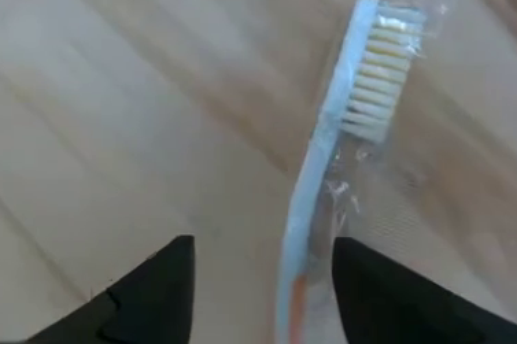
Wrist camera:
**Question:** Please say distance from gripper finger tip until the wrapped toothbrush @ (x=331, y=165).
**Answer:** approximately 1.1 in

